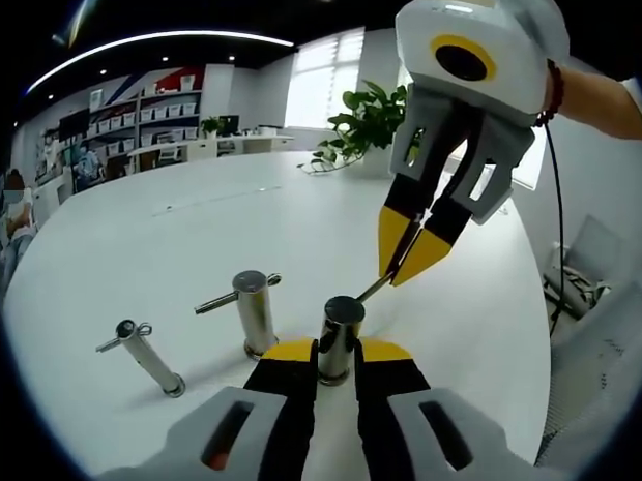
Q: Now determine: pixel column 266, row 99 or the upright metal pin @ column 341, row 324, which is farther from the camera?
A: Pixel column 266, row 99.
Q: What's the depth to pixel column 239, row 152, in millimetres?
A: 4092 mm.
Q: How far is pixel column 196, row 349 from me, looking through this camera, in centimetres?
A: 13.0 cm.
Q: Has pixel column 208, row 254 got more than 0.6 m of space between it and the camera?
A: No.
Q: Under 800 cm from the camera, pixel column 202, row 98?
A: Yes.
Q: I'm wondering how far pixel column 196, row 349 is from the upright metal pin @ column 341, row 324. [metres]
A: 0.116 m.
